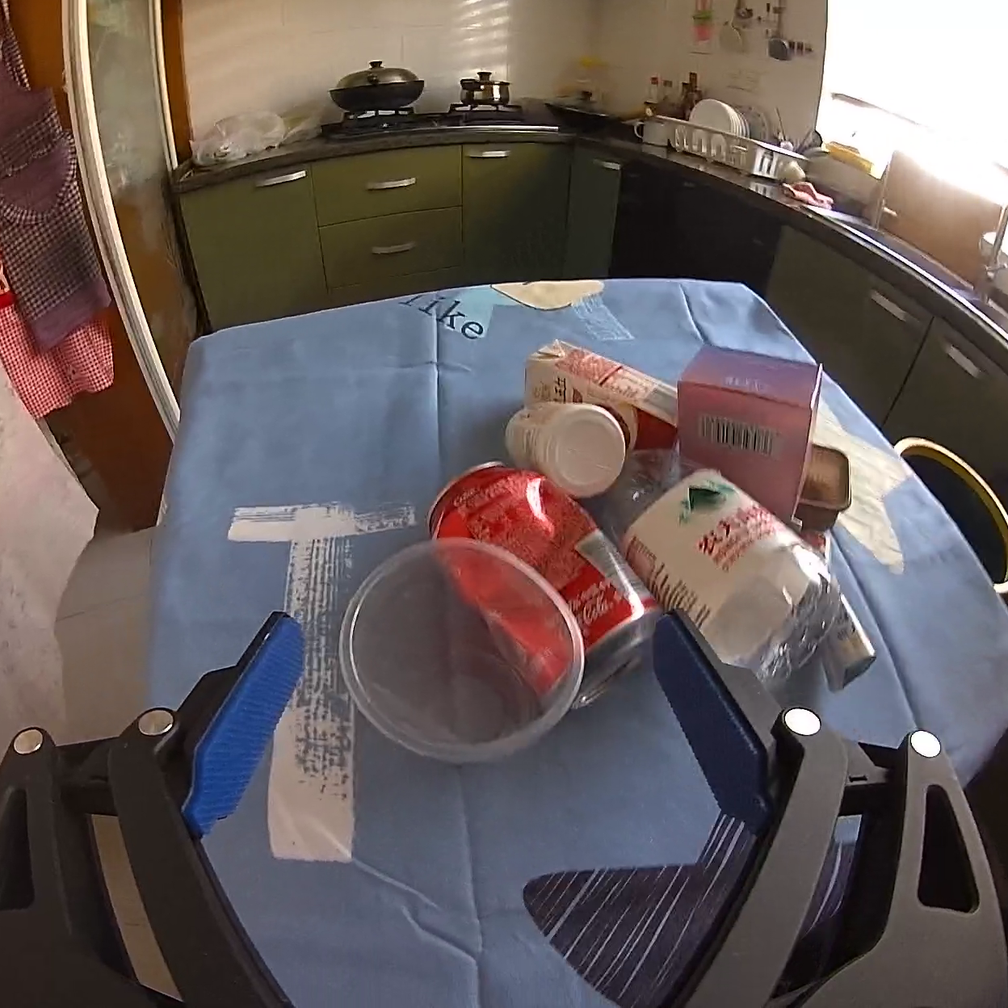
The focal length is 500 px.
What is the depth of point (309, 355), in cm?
40.5
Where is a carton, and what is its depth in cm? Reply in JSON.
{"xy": [598, 379], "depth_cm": 30.6}
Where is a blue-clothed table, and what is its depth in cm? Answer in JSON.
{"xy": [315, 411], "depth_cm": 36.3}
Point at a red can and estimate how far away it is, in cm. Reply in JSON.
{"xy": [533, 532], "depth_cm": 22.0}
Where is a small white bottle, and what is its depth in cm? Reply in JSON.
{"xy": [569, 443], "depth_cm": 24.2}
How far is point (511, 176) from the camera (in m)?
1.41
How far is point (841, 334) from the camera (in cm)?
78.2
